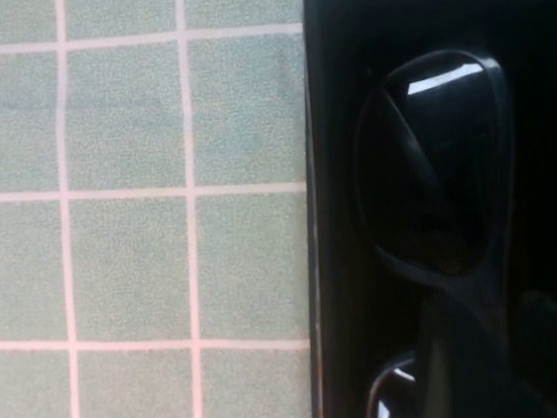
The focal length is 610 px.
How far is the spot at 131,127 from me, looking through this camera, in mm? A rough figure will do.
192
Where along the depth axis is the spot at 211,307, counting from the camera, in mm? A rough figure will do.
190
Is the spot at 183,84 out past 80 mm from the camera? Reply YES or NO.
YES
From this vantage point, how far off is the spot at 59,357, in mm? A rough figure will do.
193
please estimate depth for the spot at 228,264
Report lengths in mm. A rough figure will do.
190
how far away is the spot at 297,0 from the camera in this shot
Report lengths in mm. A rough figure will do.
188
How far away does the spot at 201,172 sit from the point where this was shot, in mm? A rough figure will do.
191
